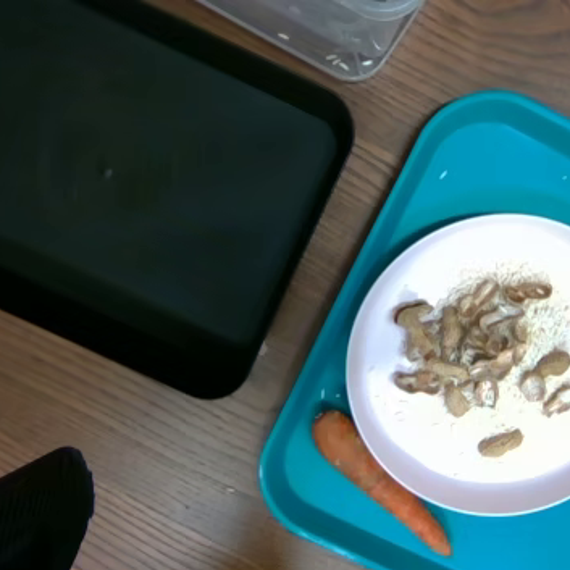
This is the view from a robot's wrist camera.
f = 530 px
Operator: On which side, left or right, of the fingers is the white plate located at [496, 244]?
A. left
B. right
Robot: B
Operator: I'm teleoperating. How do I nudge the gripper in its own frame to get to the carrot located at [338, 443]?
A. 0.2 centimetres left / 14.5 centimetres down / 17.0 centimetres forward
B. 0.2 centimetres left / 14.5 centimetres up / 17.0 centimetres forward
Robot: A
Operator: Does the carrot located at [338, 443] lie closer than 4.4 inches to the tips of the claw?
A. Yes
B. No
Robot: B
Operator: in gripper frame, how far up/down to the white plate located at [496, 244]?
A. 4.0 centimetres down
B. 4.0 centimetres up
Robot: A
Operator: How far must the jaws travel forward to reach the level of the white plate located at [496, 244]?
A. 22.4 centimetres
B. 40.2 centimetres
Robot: A
